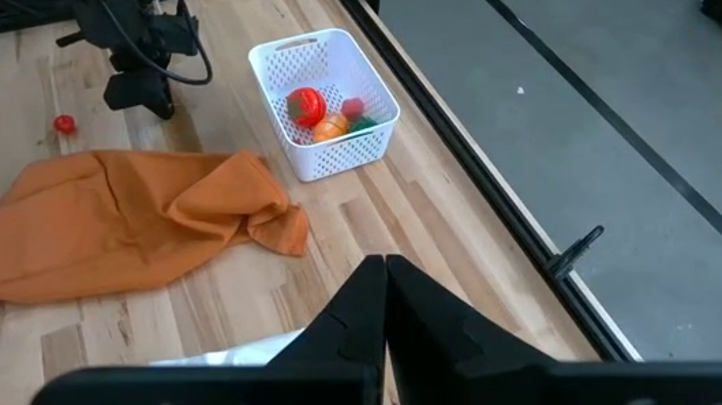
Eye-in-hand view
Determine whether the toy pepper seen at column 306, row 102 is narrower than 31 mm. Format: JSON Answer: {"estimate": false}
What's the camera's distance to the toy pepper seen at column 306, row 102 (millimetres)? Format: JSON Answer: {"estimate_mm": 591}
